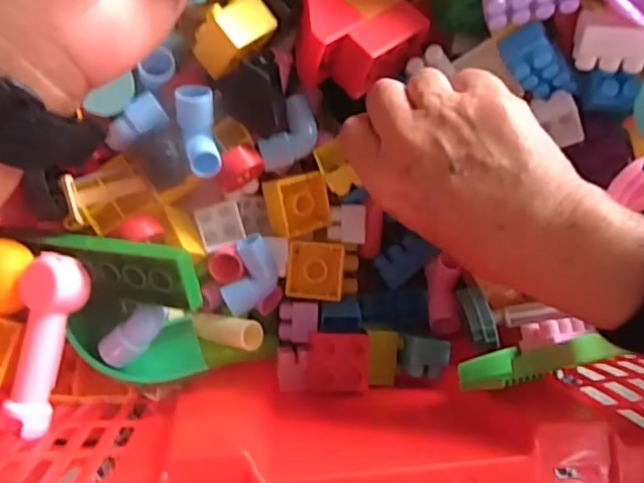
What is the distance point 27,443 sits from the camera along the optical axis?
0.954 ft

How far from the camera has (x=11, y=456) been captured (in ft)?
0.907

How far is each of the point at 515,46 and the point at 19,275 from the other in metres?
0.278

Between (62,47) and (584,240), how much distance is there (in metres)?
0.204

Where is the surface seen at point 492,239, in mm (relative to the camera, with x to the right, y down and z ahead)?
(74, -1, 264)

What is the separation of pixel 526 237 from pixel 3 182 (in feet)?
0.663

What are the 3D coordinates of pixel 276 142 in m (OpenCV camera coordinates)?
(-0.025, -0.055, 0.343)

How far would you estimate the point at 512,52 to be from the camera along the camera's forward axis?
0.326 metres

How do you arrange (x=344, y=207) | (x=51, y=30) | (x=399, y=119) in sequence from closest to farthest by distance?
(x=51, y=30) < (x=399, y=119) < (x=344, y=207)

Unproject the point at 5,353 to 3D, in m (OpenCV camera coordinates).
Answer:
(-0.157, 0.056, 0.303)

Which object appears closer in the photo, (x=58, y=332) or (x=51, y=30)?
(x=51, y=30)

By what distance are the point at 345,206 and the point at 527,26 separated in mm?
137

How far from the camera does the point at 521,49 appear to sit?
32.3 centimetres

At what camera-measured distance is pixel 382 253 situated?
392 millimetres

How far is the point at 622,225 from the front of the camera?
0.245 meters

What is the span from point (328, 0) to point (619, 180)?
0.174m

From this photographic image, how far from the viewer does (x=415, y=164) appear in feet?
0.891

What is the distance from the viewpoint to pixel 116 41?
7.93 inches

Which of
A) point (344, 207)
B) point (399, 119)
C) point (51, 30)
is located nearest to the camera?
point (51, 30)

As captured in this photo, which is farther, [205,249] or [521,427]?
[205,249]

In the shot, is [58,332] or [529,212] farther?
[58,332]

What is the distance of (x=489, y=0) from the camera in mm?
312

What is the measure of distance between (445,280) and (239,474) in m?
0.181
